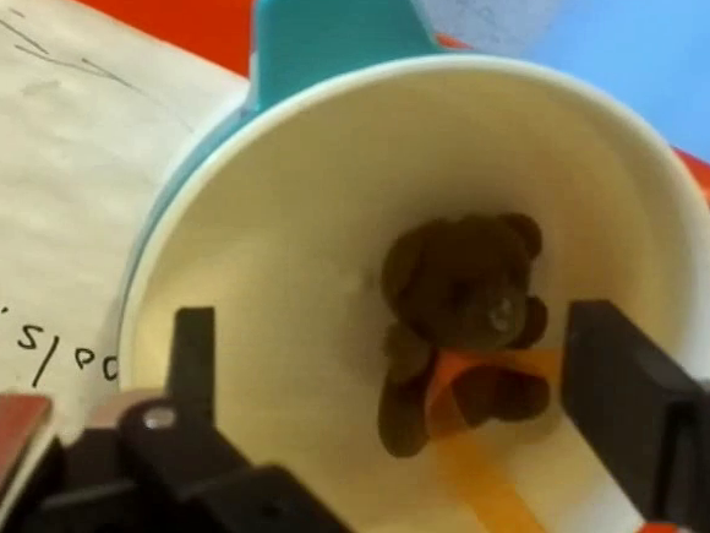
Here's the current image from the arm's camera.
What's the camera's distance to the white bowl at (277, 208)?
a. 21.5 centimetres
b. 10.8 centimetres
a.

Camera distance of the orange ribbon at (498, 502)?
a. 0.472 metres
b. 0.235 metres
b.

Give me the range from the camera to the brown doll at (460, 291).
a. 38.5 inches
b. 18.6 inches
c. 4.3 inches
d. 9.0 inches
d.

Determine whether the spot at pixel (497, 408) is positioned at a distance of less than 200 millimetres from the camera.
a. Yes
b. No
b.

